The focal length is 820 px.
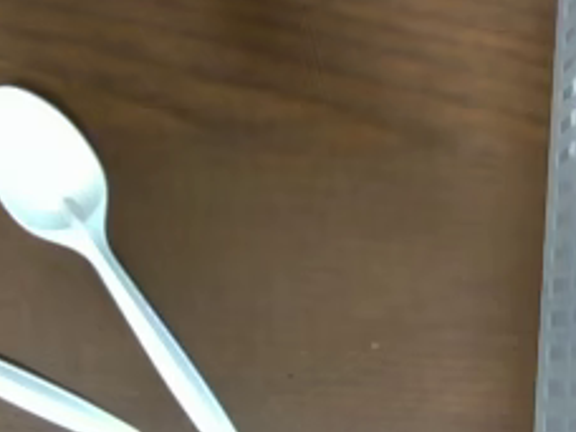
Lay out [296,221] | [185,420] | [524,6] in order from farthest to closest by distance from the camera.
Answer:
[524,6] > [296,221] > [185,420]

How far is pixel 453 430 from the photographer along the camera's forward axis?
321mm

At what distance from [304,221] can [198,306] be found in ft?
0.177

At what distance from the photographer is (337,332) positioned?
321mm

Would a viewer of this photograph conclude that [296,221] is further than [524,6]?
No

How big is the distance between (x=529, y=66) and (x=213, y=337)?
0.181 metres

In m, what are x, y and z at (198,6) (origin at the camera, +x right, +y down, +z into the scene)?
(-0.036, -0.085, 0.338)

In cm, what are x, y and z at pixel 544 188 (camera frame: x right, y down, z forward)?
(11.0, -1.2, 34.9)

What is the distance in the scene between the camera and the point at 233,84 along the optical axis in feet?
1.096

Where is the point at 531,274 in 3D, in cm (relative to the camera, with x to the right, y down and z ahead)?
(10.2, 2.4, 34.0)

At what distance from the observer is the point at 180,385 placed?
11.98 inches

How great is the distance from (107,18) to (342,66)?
97 mm

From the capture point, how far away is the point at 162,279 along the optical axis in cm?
31.4

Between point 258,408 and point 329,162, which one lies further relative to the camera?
point 329,162

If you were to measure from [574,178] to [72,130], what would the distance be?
0.639 feet

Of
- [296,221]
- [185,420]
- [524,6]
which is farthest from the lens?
[524,6]

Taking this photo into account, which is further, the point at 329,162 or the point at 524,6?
the point at 524,6

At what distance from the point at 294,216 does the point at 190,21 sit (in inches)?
3.53

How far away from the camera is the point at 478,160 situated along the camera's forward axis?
34.6 centimetres

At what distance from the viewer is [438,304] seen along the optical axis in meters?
0.330

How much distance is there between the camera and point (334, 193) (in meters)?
0.332

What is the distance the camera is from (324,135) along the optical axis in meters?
0.336

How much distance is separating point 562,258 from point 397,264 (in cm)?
6.5
